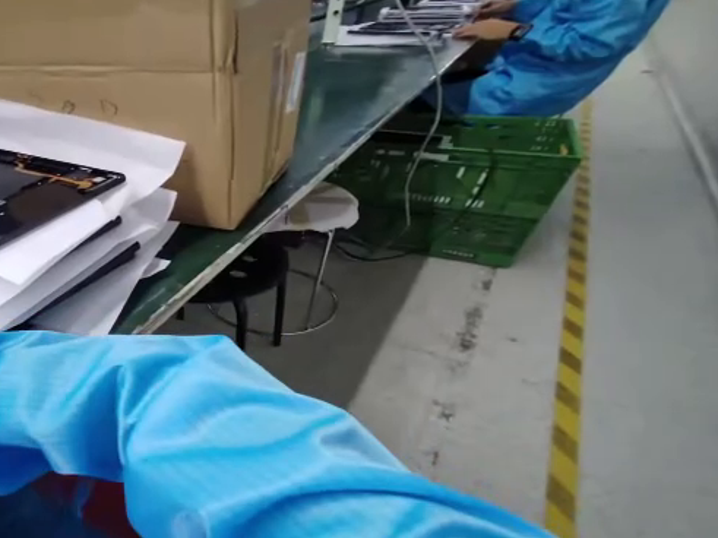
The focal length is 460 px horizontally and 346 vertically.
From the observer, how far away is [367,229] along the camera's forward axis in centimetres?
169.0

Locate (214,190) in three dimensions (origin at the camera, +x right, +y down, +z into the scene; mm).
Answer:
(-126, -99, 429)

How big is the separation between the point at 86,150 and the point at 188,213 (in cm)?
13.0

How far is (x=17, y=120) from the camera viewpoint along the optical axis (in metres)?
0.369

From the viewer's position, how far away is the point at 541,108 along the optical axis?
1886 millimetres

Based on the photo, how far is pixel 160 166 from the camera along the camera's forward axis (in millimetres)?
375

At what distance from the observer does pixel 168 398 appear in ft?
0.664

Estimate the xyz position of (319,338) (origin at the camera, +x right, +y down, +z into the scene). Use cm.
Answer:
(-9.9, 24.3, 131.7)

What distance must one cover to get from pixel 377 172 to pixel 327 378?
2.689ft

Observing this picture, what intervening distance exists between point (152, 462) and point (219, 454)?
0.032 metres

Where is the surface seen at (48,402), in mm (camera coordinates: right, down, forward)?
(-141, 88, 189)

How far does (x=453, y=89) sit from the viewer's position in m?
1.882

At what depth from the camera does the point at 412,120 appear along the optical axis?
5.825ft

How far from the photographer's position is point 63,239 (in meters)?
0.272

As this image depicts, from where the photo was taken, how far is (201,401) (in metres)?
0.203

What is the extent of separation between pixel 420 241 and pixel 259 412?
60.65 inches
